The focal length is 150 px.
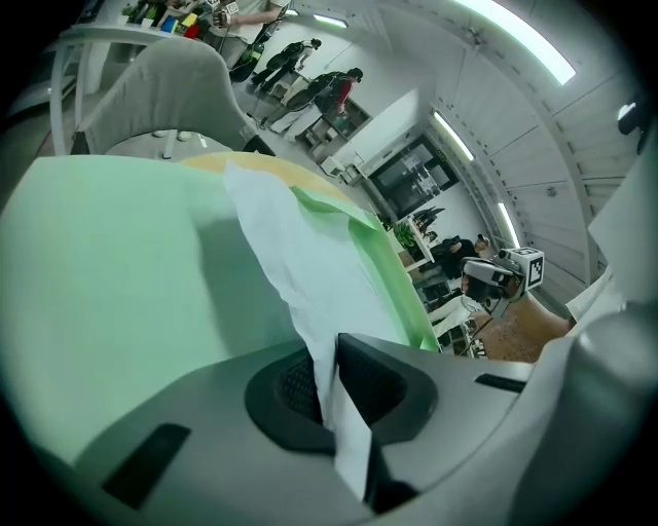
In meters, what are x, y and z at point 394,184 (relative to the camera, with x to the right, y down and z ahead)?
(2.117, -2.546, 4.744)

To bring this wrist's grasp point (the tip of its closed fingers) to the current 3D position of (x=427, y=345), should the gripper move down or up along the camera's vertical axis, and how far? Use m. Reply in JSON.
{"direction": "down", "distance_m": 0.113}

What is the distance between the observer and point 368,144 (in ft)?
9.594

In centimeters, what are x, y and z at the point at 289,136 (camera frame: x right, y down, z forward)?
(-69.7, -206.4, 214.6)

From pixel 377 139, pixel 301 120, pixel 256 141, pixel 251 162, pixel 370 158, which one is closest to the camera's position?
pixel 251 162

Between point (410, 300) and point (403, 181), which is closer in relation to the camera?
point (410, 300)

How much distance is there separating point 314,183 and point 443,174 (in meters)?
5.677

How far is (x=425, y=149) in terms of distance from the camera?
153.51 inches

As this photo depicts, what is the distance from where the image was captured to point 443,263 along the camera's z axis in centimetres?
216.7

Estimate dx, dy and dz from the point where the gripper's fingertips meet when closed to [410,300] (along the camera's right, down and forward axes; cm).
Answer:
(14.8, 2.7, 17.2)

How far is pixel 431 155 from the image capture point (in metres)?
3.892

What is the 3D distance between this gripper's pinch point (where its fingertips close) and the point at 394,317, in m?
0.201

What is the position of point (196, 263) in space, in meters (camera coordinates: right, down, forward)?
(-0.093, 0.003, 0.088)

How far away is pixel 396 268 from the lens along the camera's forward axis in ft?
0.972

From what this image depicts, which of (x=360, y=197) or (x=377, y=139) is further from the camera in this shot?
(x=360, y=197)

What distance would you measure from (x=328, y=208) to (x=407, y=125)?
4581 mm

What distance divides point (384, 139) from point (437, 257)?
9.741 feet

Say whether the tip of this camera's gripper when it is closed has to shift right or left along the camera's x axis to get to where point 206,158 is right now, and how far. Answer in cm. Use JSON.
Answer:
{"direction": "left", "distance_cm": 14.8}

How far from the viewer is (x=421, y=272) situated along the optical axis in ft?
7.738

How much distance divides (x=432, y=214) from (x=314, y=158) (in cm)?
231.2

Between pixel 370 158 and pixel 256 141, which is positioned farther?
pixel 370 158

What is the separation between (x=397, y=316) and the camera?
10.91 inches

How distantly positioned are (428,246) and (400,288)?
6.821 ft

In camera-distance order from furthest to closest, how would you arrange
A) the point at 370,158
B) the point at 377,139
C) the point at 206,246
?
the point at 370,158
the point at 377,139
the point at 206,246

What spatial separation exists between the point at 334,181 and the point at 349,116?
4.259 feet

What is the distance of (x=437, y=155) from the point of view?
377.9cm

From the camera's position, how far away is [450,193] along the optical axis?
12.586ft
